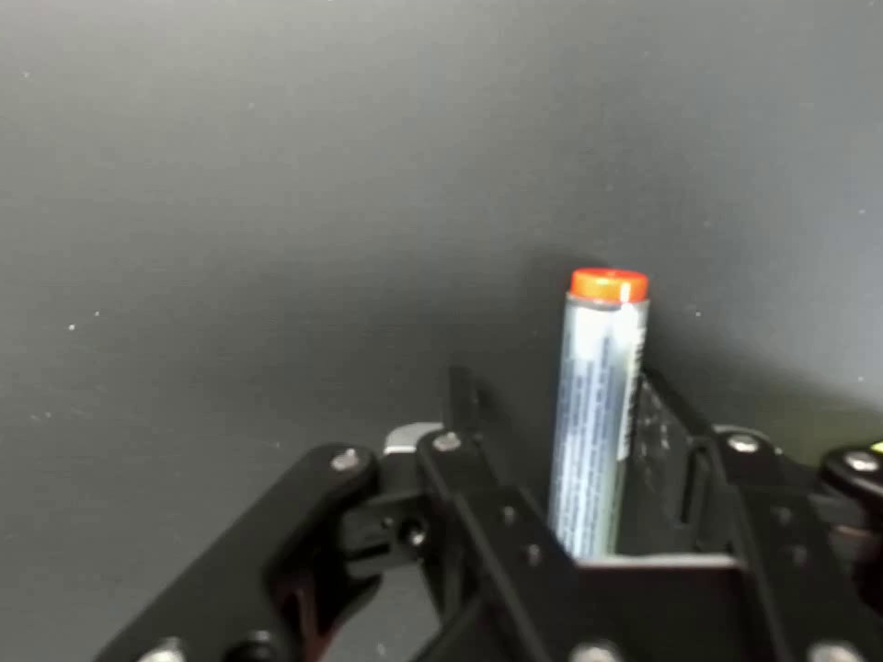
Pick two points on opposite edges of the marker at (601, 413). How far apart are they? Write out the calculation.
Actual span: about 1.8 cm
Endpoints: (557, 409), (632, 417)
Span in pixels = sqrt((632 - 557)^2 + (417 - 409)^2) = 75 px
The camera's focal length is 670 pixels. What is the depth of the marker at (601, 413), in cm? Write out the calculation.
Distance = focal length * actual span / span in pixels = 670 * 1.8 / 75 = 16.1 cm
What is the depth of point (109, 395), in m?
0.181
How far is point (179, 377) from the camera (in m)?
0.179
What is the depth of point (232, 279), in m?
0.173
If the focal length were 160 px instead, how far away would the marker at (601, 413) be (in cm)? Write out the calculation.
Distance = focal length * actual span / span in pixels = 160 * 1.8 / 75 = 3.8 cm
